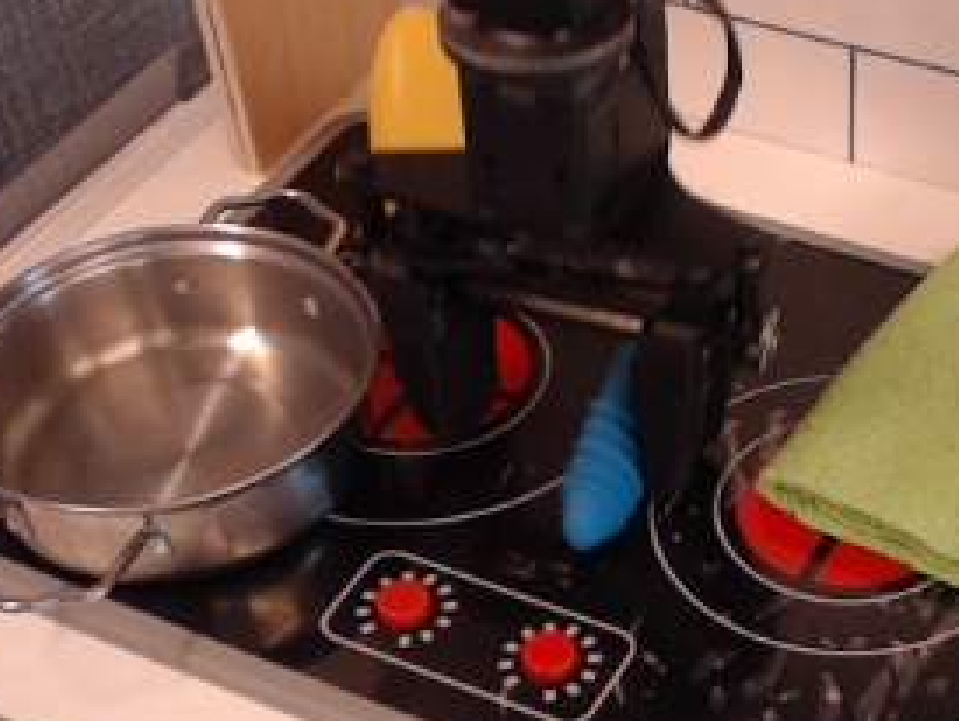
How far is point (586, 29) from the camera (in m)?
0.422
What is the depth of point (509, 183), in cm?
44.6
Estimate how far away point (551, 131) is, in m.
0.433
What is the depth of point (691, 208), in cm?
45.9
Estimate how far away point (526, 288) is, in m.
0.472
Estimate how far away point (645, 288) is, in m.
0.467
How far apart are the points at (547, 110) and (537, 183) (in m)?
0.019
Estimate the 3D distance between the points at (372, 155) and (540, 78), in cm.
6.6
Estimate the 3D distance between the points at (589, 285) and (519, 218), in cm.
2.4
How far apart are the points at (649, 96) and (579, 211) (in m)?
0.036
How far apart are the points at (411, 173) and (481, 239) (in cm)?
2.3
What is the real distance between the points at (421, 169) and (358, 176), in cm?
1.4
